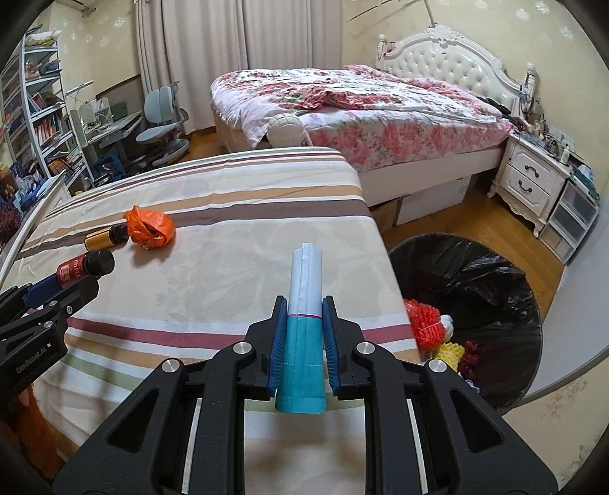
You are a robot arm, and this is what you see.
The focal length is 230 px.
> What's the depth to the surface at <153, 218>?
I'd estimate 20.1 centimeters.
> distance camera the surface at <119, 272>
19.1 centimeters or so.
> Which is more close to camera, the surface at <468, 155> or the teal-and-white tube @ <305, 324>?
The nearer one is the teal-and-white tube @ <305, 324>.
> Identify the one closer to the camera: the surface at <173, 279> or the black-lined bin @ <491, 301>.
The surface at <173, 279> is closest.
